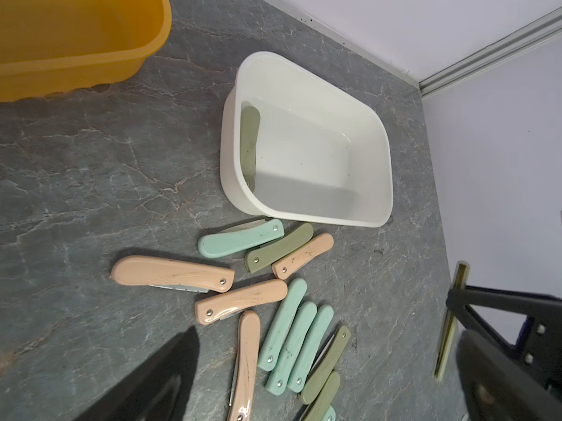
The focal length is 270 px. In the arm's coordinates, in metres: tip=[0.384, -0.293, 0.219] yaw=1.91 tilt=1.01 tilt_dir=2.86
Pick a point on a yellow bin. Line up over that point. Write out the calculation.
Yellow bin: at (44, 29)
Where the gripper would land: (165, 309)
Gap right in the image ≈ -0.117 m
Gap up in the image ≈ 0.199 m
Image right, in the arm's axes = (cos(yaw), sin(yaw)) = (cos(1.91), sin(1.91)) = (-0.333, 0.943)
Image up, in the arm's axes = (-sin(yaw), cos(yaw)) = (-0.943, -0.333)
Move = gap right × image right + gap up × image up = -0.117 × (-0.333, 0.943) + 0.199 × (-0.943, -0.333) = (-0.149, -0.177) m
Target = tip + move = (0.384, -0.293) + (-0.149, -0.177) = (0.235, -0.470) m
Length of the move = √((-0.149)² + (-0.177)²) = 0.231 m
Already lined up (within 0.02 m)? 0.231 ≥ 0.02, so no
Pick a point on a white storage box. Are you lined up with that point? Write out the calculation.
White storage box: at (322, 146)
Where the gripper would land: (165, 309)
Gap right in the image ≈ 0.179 m
Gap up in the image ≈ 0.204 m
Image right, in the arm's axes = (cos(yaw), sin(yaw)) = (cos(1.91), sin(1.91)) = (-0.333, 0.943)
Image up, in the arm's axes = (-sin(yaw), cos(yaw)) = (-0.943, -0.333)
Move = gap right × image right + gap up × image up = 0.179 × (-0.333, 0.943) + 0.204 × (-0.943, -0.333) = (-0.252, 0.101) m
Target = tip + move = (0.384, -0.293) + (-0.252, 0.101) = (0.132, -0.192) m
Length of the move = √((-0.252)² + 0.101²) = 0.271 m
Lined up (within 0.02 m)? 0.271 ≥ 0.02, so no
